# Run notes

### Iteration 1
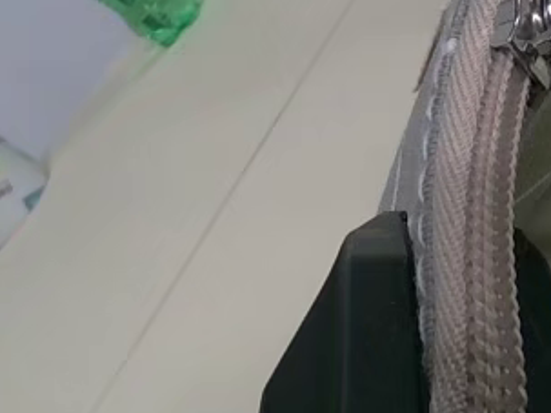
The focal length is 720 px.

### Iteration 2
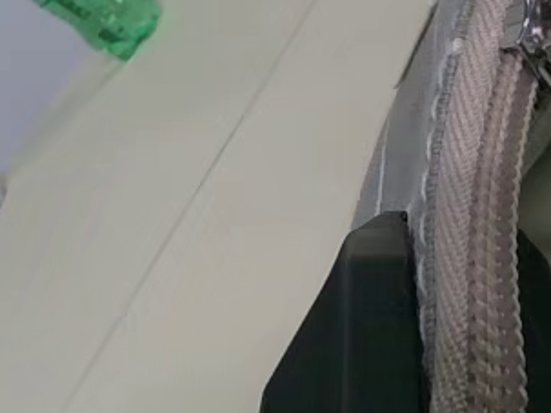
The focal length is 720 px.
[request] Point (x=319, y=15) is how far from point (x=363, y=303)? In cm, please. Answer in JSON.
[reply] {"answer_cm": 27.9}
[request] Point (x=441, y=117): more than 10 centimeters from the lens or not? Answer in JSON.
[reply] {"answer": false}
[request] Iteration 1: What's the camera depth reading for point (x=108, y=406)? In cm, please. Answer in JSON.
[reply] {"answer_cm": 28.9}
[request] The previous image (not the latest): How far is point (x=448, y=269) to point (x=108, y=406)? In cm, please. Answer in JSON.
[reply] {"answer_cm": 24.8}
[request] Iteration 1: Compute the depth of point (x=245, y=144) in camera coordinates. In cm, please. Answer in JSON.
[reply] {"answer_cm": 34.1}
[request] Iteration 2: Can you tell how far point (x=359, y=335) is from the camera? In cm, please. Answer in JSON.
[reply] {"answer_cm": 6.7}
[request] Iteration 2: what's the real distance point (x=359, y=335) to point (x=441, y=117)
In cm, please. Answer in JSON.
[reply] {"answer_cm": 2.4}
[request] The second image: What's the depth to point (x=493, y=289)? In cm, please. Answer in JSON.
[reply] {"answer_cm": 6.4}
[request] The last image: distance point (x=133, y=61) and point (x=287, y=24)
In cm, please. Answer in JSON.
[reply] {"answer_cm": 21.4}
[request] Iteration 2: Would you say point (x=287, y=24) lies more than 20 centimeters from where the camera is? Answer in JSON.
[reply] {"answer": true}
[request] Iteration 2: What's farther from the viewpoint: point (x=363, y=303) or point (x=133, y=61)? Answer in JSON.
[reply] {"answer": "point (x=133, y=61)"}
